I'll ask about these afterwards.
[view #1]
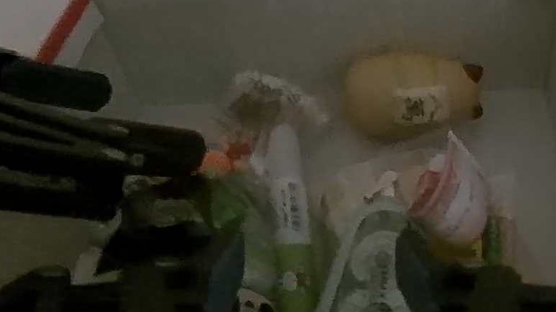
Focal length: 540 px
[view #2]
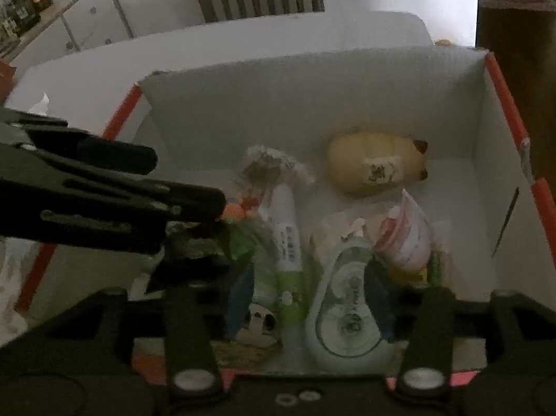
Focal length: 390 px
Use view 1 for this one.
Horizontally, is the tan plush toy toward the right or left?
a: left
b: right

b

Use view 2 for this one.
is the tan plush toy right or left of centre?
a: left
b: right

b

